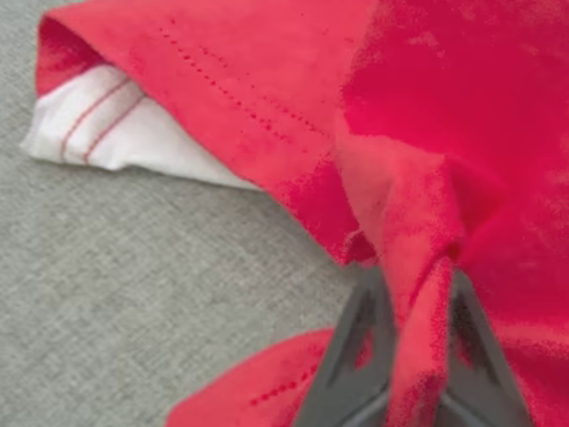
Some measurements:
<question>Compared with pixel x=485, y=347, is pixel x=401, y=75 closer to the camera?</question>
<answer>no</answer>
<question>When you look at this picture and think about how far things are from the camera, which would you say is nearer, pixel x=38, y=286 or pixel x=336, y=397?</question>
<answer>pixel x=336, y=397</answer>
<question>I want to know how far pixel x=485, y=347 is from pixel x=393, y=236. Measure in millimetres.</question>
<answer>23 millimetres</answer>
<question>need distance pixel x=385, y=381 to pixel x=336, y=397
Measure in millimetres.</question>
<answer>6 millimetres</answer>
